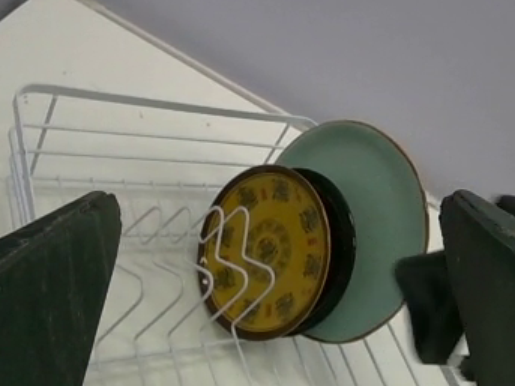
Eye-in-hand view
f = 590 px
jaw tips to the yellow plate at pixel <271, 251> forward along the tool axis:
6.3 inches
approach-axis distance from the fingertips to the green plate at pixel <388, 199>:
7.4 inches
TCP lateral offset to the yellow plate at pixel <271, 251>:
left by 0.8 inches
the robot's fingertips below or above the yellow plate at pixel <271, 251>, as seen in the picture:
above
